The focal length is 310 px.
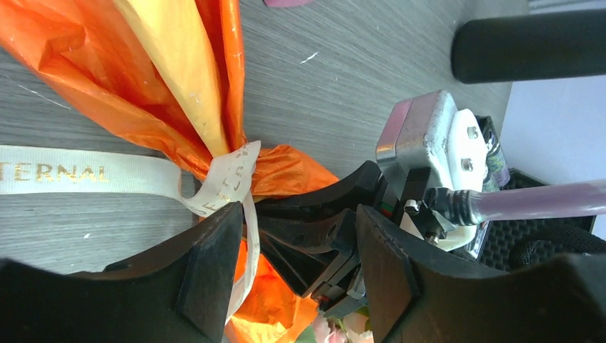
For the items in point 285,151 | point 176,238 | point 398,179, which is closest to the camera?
point 176,238

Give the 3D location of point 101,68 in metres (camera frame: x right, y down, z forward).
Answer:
(-0.115, -0.060, 0.174)

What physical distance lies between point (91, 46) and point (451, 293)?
0.205 metres

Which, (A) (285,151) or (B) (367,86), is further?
(B) (367,86)

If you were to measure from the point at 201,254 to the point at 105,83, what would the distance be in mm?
145

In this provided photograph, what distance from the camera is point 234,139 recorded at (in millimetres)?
199

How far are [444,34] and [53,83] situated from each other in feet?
1.576

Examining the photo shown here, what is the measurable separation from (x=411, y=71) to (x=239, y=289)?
0.358 metres

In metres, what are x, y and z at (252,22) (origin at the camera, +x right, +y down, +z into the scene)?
(-0.039, -0.115, 0.236)

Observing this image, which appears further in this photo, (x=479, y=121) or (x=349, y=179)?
(x=479, y=121)

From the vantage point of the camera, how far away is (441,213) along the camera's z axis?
0.380 feet

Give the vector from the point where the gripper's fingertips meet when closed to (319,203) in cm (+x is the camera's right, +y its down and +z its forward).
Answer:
(1.4, 0.1, 4.3)

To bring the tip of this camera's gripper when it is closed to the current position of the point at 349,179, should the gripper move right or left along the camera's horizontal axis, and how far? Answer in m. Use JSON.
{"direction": "right", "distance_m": 0.031}

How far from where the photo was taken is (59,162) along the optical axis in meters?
0.171

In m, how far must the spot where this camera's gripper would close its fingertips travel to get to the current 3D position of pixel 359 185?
0.042

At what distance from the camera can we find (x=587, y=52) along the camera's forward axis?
0.379 meters

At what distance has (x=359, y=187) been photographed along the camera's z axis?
0.170 metres

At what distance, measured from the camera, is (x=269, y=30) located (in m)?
0.248

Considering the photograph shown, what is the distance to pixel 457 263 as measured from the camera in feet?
0.254

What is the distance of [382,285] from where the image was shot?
0.316ft

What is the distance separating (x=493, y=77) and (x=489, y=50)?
45 mm

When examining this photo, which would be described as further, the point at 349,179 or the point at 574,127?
the point at 574,127

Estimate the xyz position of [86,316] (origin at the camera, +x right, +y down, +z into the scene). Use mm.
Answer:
(-33, 22, 46)

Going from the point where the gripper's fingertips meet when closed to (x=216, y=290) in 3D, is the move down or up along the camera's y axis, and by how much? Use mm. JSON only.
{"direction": "down", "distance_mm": 21}

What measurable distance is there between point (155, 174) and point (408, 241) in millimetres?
175

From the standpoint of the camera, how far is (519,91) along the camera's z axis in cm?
74.1

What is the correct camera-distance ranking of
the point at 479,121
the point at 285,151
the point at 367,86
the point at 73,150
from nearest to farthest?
the point at 73,150
the point at 285,151
the point at 367,86
the point at 479,121
